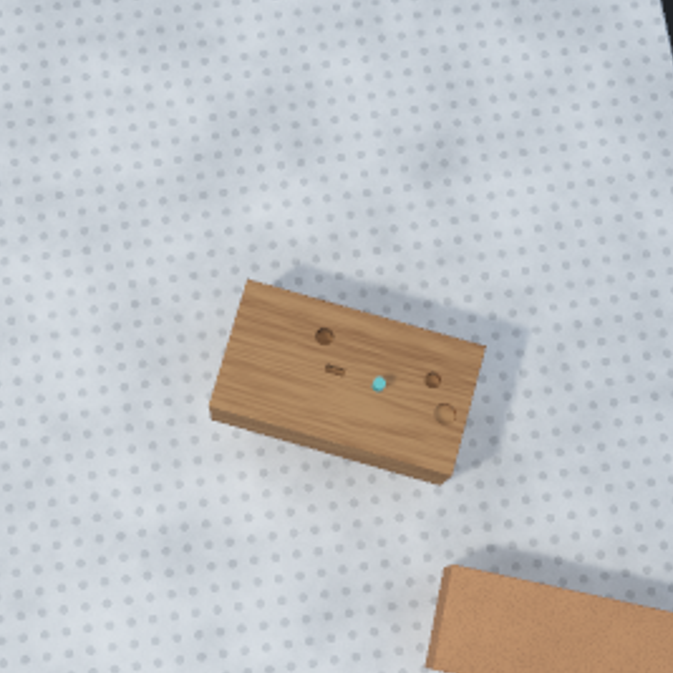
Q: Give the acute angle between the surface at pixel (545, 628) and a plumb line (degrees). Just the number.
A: 90
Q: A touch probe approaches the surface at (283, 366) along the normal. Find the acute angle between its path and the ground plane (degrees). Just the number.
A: 90
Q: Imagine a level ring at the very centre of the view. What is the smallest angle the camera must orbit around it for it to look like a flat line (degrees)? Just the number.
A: 76
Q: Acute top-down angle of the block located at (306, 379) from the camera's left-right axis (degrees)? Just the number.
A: 16
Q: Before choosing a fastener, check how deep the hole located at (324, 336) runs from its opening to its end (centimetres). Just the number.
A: 1.0
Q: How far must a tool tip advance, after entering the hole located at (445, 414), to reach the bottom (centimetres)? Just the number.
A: 0.6
